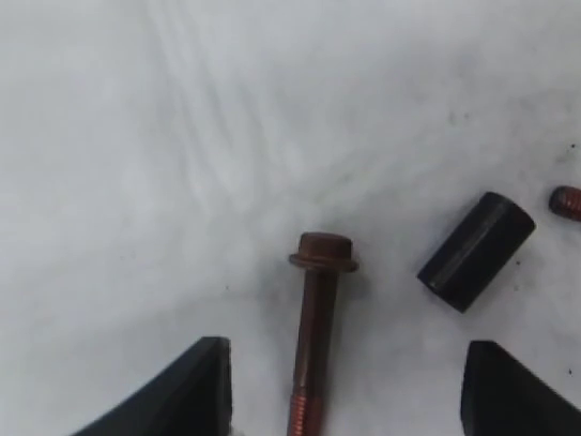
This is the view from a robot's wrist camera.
(1) What does the black sleeve measure across?
Solution: I'd put it at 0.7 in.
(2) Please report the distance between the lens and the rusty bolt.
Solution: The depth is 6.2 in.
(3) camera to the black sleeve distance pls
Solution: It's roughly 6.0 in from the lens.
(4) Let me know the length of the black sleeve.
Solution: Maybe 1.4 in.
